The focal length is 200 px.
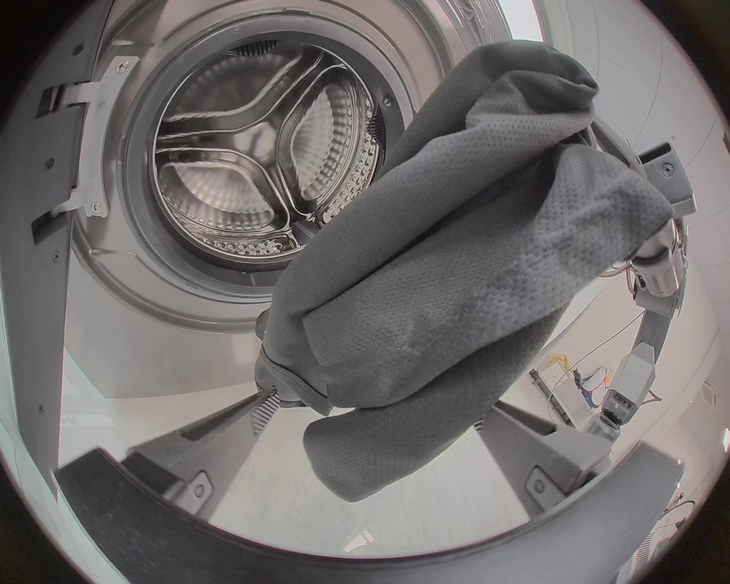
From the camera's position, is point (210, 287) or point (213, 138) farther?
point (213, 138)

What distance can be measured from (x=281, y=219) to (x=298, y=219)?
47 mm

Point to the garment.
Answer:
(456, 265)

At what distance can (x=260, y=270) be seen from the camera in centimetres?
28.6

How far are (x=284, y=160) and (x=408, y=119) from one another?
325 mm

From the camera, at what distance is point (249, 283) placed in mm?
246

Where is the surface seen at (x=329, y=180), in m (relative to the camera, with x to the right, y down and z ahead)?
(-0.091, -0.297, 0.480)

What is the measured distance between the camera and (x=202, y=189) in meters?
0.311

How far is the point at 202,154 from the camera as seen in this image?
27.3cm

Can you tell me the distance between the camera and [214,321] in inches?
9.42

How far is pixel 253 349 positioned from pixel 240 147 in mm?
406

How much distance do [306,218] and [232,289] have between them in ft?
1.171

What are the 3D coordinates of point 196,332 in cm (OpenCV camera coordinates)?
(-23.5, 5.8, 22.3)

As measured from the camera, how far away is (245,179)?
367mm

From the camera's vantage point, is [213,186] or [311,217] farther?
[311,217]

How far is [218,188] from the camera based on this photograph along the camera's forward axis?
0.338 metres

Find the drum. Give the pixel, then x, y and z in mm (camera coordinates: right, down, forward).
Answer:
[228, 176], at (-294, -250, 339)

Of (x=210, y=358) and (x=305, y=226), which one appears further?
(x=305, y=226)

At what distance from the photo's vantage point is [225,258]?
0.246m
